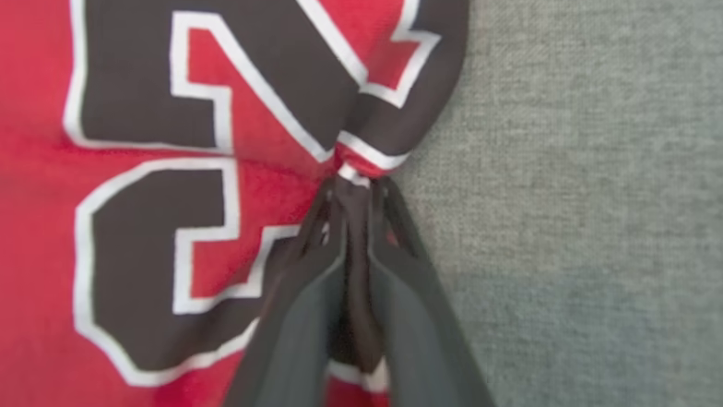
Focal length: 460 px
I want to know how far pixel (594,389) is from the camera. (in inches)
3.5 in
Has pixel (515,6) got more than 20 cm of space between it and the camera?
nope
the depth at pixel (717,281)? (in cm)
8.5 cm
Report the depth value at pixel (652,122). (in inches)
3.4 in
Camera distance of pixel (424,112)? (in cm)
9.0 cm
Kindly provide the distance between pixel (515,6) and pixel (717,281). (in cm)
6.3 cm
